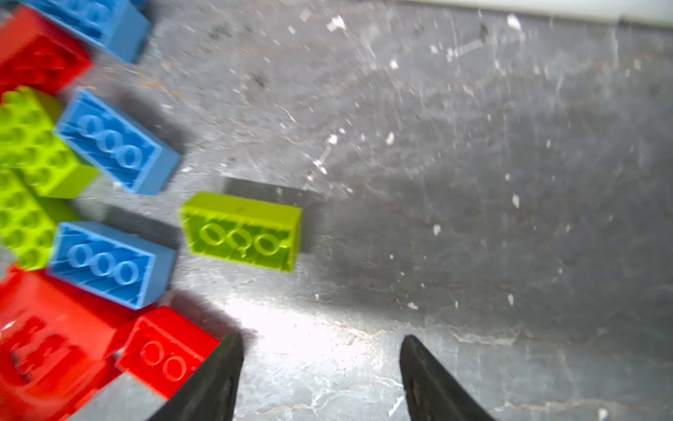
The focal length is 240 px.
**Question:** Does the blue brick seen at 101,133 measure less than 6 cm from side to side? (Y/N)
**Answer:** Y

**Question:** Need depth of the red lego seen at 169,347 from the camera.
**Answer:** 13.9 cm

